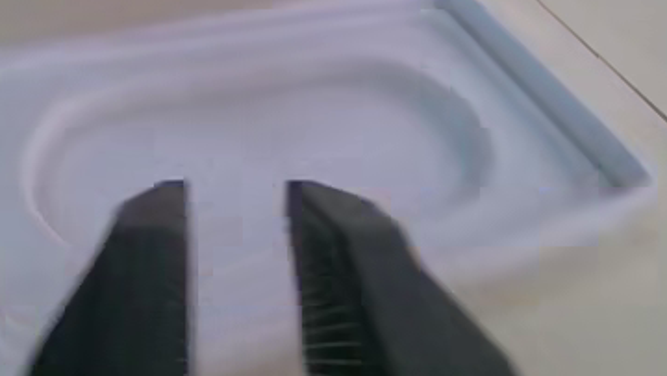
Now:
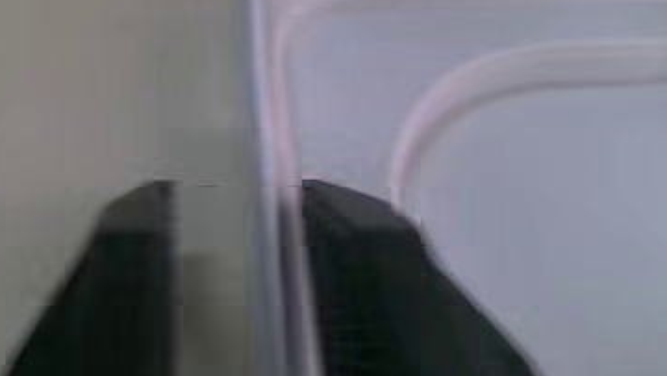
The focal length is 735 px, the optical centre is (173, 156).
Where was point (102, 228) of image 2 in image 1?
on the gripper
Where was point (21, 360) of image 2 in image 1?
on the gripper
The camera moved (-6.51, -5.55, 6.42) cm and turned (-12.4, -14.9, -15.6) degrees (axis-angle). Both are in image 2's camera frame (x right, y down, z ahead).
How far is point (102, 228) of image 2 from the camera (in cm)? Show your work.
Match in image 1: it moves with the camera, so can't triangulate
Depth ≈ 8.0 cm
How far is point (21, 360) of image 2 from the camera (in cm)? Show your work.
Match in image 1: it moves with the camera, so can't triangulate
Depth ≈ 6.8 cm
